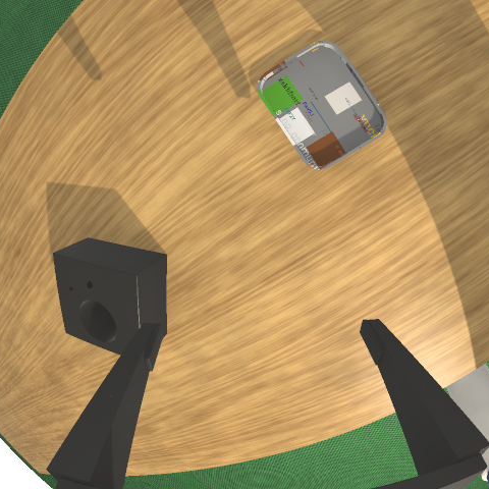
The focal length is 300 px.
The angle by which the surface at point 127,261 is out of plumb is 0 degrees.
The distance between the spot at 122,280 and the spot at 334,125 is 19.3 cm.
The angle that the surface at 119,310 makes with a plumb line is 90 degrees.
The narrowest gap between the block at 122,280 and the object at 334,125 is 13.9 cm.
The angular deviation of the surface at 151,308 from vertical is 0 degrees.
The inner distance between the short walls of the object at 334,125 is 7.7 cm.
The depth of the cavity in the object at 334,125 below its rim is 0.8 cm.
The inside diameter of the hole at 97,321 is 4.2 cm.
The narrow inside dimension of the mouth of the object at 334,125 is 6.4 cm.
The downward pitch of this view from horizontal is 69 degrees.
